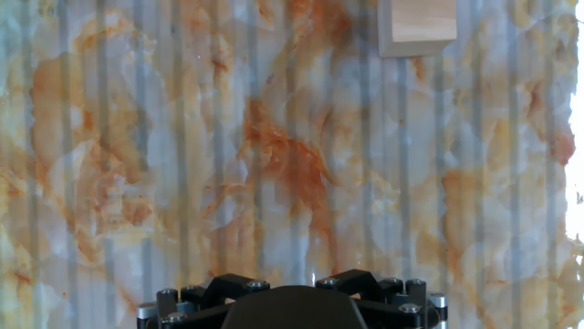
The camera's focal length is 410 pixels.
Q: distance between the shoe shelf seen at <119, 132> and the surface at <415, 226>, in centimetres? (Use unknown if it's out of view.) unknown
